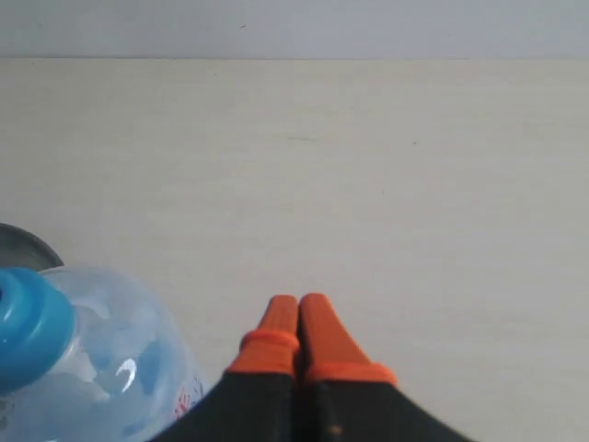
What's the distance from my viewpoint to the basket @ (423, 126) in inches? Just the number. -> not in view
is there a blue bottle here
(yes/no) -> yes
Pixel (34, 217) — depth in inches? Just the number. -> 17.1
